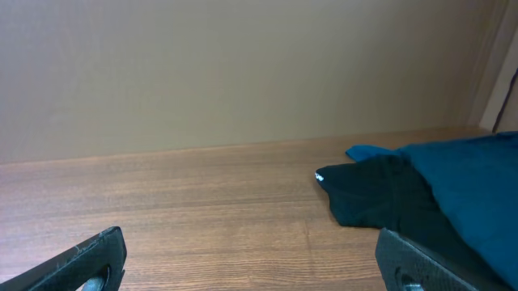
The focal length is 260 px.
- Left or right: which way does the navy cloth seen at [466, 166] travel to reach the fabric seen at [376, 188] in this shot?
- Left
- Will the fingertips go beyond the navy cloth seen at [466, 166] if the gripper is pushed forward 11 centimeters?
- No
